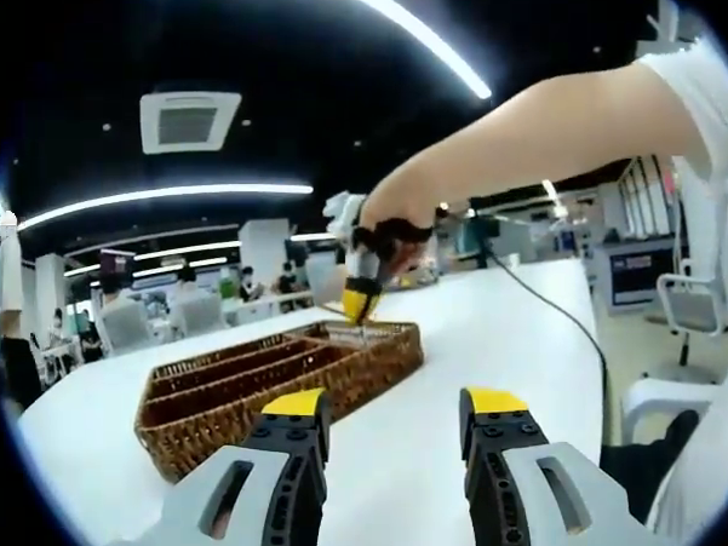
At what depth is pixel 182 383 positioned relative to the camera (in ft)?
0.821

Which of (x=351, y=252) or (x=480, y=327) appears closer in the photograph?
(x=351, y=252)

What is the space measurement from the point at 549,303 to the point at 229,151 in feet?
9.500

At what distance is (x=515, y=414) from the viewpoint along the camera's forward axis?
6.9 cm

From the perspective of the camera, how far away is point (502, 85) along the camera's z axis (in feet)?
5.960

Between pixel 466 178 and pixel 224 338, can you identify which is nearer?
pixel 466 178

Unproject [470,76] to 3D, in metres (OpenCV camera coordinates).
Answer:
(0.916, -1.798, 1.671)

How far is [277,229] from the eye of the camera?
3.970 metres

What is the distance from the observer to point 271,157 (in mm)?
2659

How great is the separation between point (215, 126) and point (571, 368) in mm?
2450

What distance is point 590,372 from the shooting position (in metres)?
0.160

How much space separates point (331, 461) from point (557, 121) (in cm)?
32.8

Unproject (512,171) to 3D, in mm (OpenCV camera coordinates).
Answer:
(144, -102, 207)

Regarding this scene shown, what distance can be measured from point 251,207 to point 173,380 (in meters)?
4.139

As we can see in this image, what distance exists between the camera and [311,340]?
365 millimetres

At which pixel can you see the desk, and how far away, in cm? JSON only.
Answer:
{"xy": [512, 322], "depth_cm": 38.6}

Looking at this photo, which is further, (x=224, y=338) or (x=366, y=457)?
(x=224, y=338)

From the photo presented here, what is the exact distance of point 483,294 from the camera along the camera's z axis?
722 millimetres
